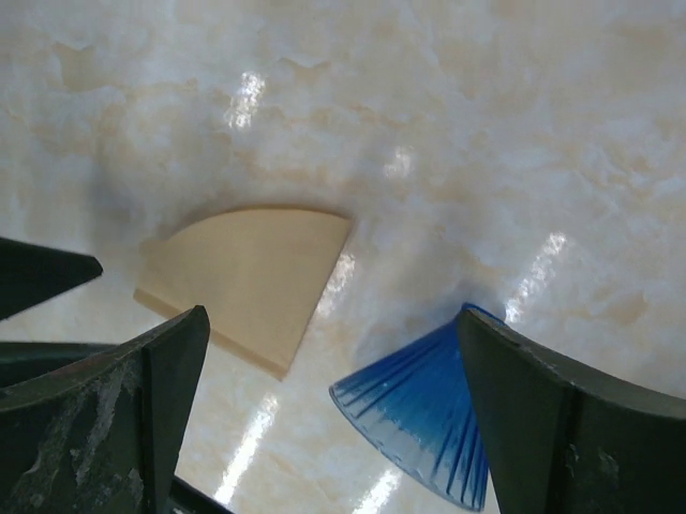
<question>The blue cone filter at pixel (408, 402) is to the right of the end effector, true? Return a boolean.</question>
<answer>True</answer>
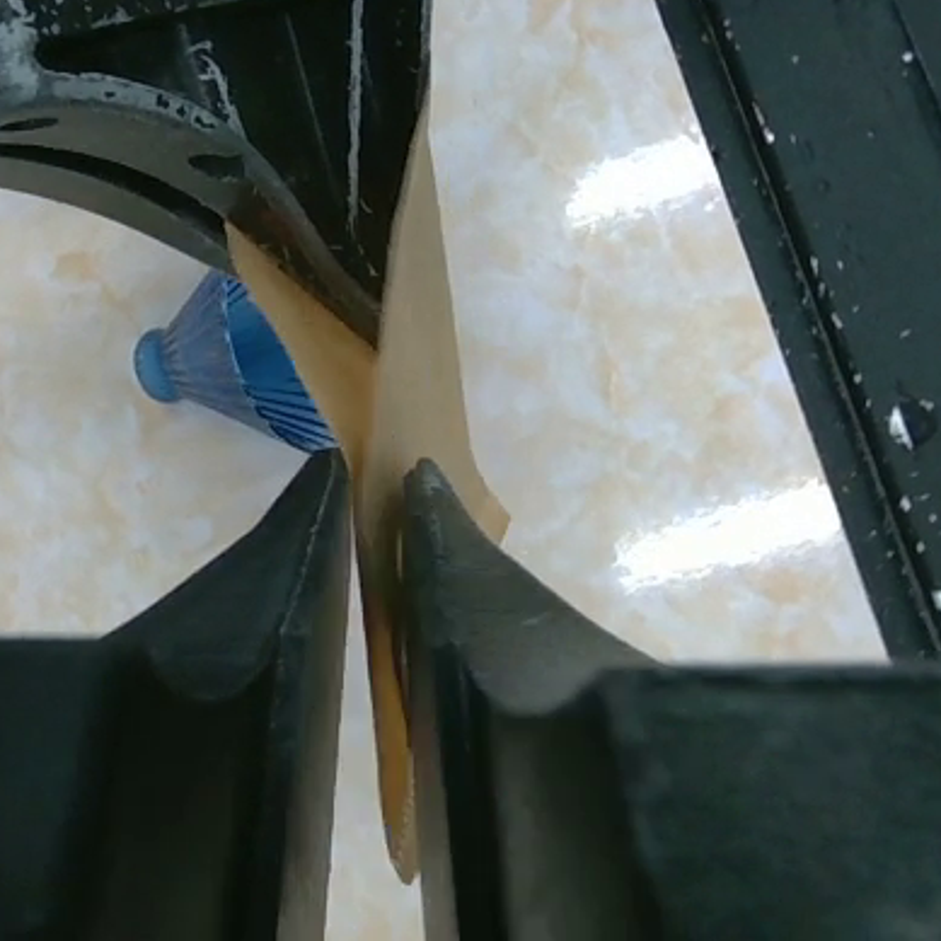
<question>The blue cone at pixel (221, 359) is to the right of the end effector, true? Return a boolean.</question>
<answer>False</answer>
